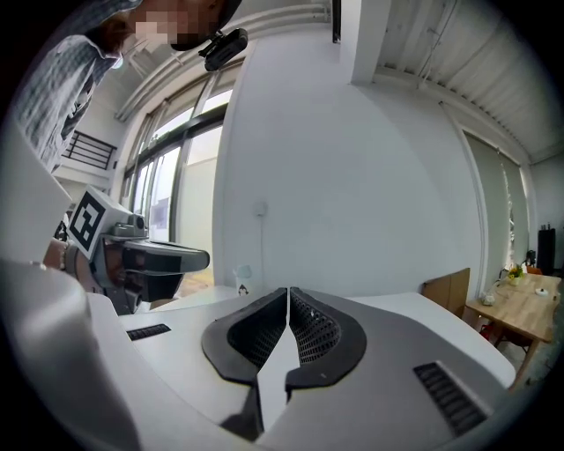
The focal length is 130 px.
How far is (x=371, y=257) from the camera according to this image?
685 millimetres

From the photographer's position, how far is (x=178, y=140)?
1512 millimetres

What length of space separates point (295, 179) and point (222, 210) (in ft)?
1.803

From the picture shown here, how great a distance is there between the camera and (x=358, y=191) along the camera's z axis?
72.6cm

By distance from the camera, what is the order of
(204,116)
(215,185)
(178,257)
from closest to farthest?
(178,257) < (215,185) < (204,116)

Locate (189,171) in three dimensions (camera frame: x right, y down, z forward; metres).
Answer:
(-1.262, -0.685, 1.435)

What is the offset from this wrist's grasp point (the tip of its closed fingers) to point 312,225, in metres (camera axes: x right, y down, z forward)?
(0.158, -0.042, 0.661)

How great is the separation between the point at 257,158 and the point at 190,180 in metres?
1.130

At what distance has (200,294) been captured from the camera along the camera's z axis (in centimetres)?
62.6

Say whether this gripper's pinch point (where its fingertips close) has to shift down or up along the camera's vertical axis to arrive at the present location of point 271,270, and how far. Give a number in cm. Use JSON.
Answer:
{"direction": "down", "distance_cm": 23.7}

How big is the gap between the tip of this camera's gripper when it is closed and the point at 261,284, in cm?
78.9

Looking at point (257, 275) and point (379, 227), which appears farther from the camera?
point (257, 275)

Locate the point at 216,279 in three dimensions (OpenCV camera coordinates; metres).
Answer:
(-0.497, 0.395, 0.842)

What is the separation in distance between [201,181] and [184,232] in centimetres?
64.0

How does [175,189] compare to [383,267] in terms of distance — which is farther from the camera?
[175,189]

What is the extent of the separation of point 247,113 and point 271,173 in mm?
677

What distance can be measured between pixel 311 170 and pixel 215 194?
0.692 m

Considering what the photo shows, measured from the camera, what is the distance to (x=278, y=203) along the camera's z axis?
2.688 feet

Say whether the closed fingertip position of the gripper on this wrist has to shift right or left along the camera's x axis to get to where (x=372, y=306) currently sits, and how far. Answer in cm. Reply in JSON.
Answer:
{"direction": "right", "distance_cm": 37.4}

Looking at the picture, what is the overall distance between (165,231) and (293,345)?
1970 millimetres

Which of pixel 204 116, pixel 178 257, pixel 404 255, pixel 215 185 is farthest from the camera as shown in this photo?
pixel 204 116

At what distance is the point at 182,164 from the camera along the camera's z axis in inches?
56.46

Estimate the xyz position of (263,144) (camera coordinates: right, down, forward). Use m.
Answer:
(-0.162, -0.578, 0.868)

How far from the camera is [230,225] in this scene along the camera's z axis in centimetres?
87.2

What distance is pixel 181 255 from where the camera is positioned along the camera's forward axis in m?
0.120

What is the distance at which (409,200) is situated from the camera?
2.145 feet

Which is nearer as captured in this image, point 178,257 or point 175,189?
point 178,257
